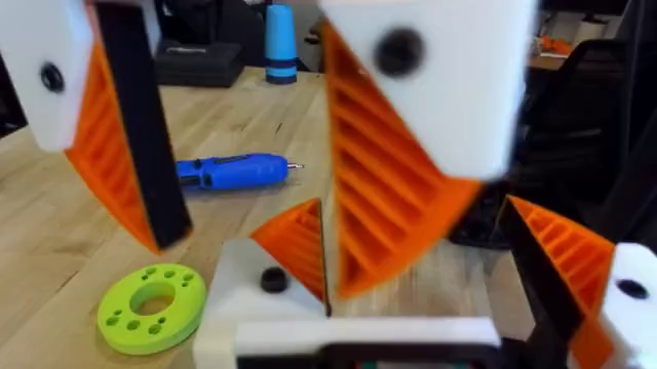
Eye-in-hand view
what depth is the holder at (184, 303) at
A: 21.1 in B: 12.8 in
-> B
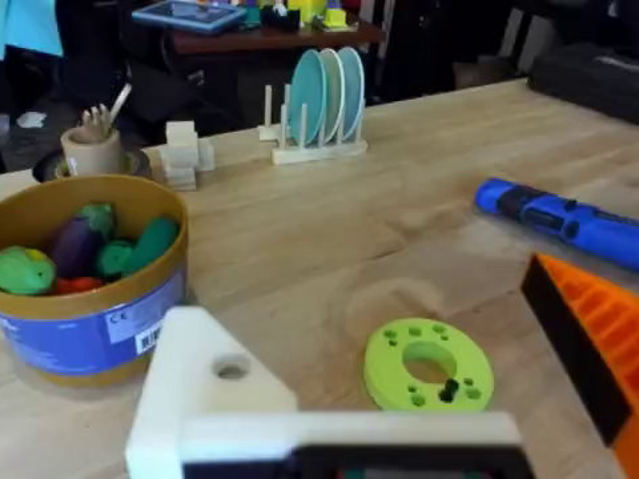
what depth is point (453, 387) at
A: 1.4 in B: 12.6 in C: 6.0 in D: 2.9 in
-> B
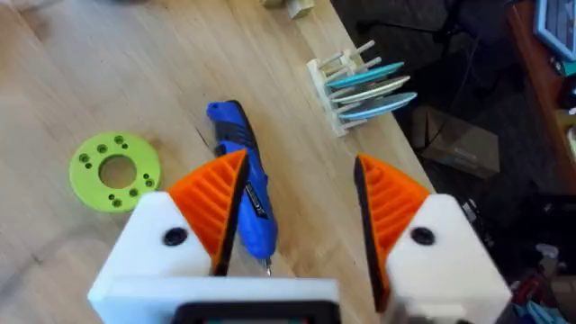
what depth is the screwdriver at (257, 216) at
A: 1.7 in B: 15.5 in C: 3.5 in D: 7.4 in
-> B
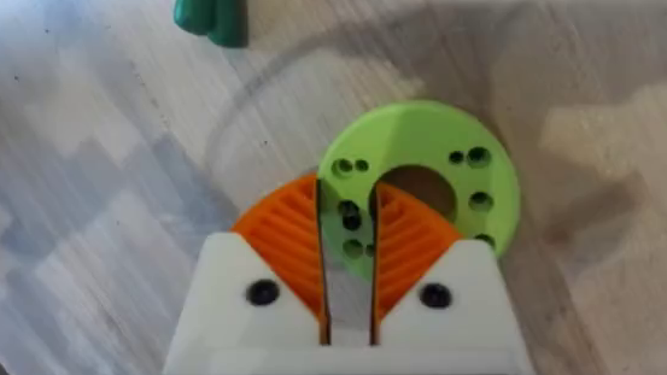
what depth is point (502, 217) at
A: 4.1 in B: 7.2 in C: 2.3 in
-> B
